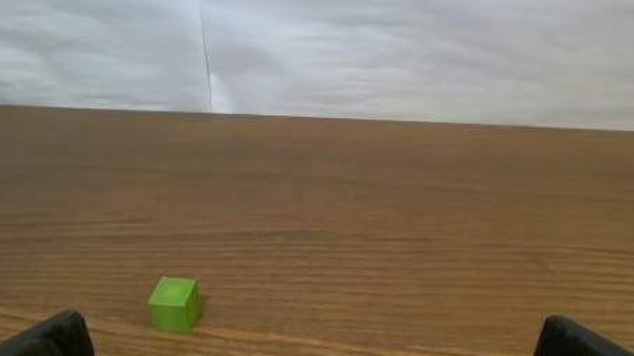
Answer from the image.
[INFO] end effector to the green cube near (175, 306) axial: 0.16 meters
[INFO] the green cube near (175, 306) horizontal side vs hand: left
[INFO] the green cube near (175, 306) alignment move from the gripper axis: left by 0.09 meters / down by 0.13 meters
